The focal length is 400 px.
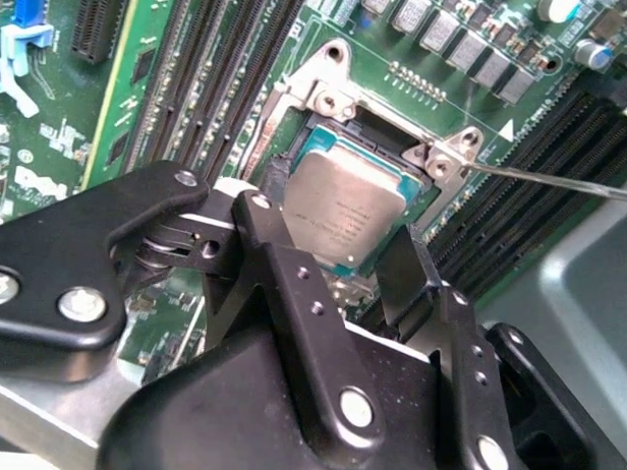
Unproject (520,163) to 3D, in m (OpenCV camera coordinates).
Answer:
(0.074, -0.026, 0.144)

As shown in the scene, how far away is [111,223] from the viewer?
0.253 ft

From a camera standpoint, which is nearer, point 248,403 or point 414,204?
point 248,403

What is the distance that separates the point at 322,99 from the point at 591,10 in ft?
0.277

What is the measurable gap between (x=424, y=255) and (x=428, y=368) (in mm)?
51

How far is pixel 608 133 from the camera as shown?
13.7 centimetres

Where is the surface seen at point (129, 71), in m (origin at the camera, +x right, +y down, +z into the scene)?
(-0.050, -0.044, 0.107)

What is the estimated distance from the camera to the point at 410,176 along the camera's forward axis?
146 millimetres

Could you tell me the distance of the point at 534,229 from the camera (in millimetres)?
161

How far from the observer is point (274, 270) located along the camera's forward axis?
8.1 cm

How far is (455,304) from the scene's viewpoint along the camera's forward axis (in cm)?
11.2

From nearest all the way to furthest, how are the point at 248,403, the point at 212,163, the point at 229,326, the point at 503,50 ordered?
the point at 248,403, the point at 229,326, the point at 503,50, the point at 212,163

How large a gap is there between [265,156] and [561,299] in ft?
0.427

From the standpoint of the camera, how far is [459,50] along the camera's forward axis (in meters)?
0.120

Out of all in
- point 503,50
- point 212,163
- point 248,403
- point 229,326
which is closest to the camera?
point 248,403

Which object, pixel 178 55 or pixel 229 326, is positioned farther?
pixel 178 55

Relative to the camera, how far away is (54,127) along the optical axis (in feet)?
0.467

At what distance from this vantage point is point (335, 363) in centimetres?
6.7

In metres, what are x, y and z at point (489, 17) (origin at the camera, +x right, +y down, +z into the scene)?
(0.053, -0.065, 0.120)

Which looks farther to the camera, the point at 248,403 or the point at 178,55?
the point at 178,55

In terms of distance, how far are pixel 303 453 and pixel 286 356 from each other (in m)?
0.016

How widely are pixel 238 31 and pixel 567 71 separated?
0.347 ft

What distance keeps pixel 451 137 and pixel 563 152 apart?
0.130 feet
